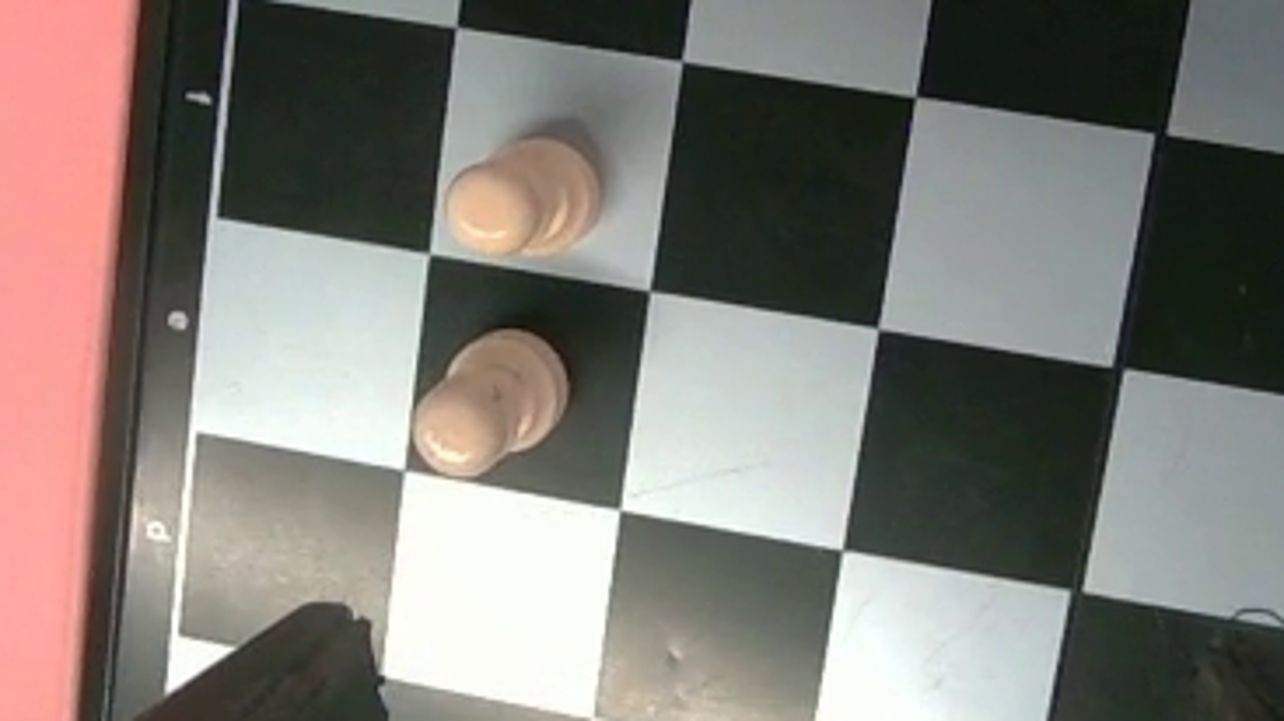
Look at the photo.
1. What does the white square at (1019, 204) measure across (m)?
Maybe 0.031 meters.
